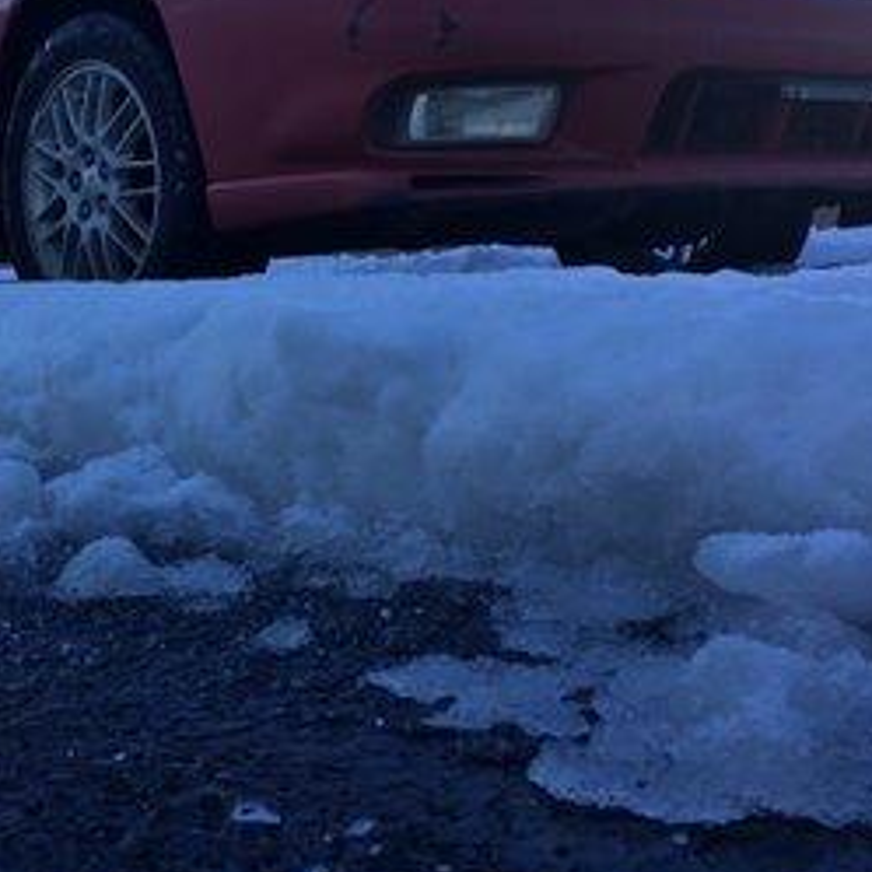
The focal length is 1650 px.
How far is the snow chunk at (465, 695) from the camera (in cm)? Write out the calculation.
Edge pixels: (371, 683), (588, 704)
Physical size ≈ 19.7 cm
Size in the image = √((588 - 371)² + (704 - 683)²) = 218 px
Depth = focal length × physical size / size in the image = 1650 × 19.7 / 218 = 149.1 cm
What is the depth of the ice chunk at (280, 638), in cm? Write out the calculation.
Edge pixels: (255, 648), (310, 624)
Physical size ≈ 6.3 cm
Size in the image = √((310 - 255)² + (648 - 624)²) = 60 px
Depth = focal length × physical size / size in the image = 1650 × 6.3 / 60 = 173.2 cm
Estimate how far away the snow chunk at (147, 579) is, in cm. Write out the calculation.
Edge pixels: (56, 579), (249, 579)
Physical size ≈ 22.6 cm
Size in the image = 249 - 56 = 193 px
Depth = focal length × physical size / size in the image = 1650 × 22.6 / 193 = 193.2 cm
